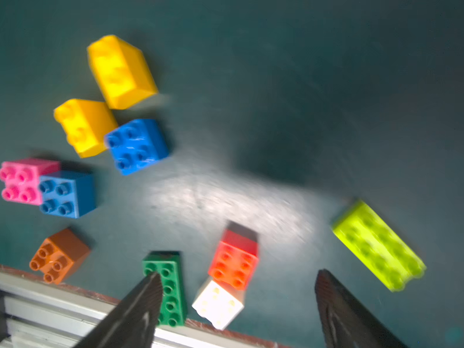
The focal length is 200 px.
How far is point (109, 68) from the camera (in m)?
0.132
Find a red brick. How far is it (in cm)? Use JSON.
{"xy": [235, 262], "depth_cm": 15.8}
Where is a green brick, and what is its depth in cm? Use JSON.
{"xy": [169, 291], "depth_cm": 18.3}
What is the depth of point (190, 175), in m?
0.167
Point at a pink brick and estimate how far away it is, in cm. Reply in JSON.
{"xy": [20, 180], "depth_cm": 16.5}
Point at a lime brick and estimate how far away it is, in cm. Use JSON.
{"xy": [378, 246], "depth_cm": 14.9}
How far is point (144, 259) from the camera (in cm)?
18.2
